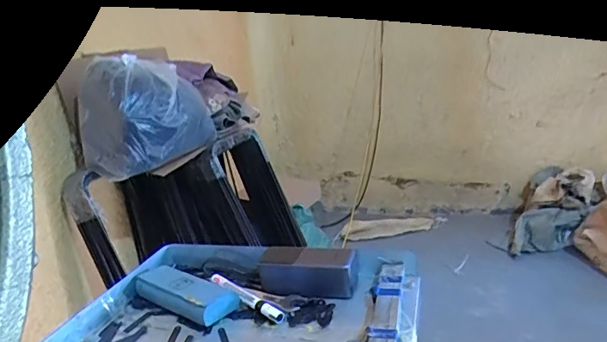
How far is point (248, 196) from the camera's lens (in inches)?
76.54

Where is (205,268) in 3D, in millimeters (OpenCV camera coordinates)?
(-148, 148, 736)

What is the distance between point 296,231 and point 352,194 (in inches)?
38.77

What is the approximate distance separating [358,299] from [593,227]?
193.1 cm

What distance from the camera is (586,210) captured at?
2.32 m

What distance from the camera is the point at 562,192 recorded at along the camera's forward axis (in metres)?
2.31

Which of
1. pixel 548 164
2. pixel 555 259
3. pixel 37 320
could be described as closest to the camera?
pixel 37 320

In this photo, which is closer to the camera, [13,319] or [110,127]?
[13,319]

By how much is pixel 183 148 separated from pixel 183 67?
32.0cm

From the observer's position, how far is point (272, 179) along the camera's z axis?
1816 mm

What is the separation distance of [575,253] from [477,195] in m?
0.60

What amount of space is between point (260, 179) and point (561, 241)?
4.729ft

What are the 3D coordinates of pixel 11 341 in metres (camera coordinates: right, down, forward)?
(-0.108, 0.063, 0.179)

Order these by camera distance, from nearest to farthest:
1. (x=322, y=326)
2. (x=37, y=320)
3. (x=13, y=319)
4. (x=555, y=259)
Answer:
(x=13, y=319) < (x=322, y=326) < (x=37, y=320) < (x=555, y=259)

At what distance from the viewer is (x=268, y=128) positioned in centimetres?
273.1

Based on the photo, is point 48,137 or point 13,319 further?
point 48,137

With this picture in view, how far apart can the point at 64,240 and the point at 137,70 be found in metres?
0.56

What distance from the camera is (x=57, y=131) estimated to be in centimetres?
141.4

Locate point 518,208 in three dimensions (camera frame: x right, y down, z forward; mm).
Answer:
(1152, 200, 2589)

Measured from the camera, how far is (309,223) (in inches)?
82.12

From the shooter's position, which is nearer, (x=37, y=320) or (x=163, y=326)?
(x=163, y=326)

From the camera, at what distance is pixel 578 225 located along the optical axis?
2.22 m

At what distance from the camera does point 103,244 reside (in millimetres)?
1414
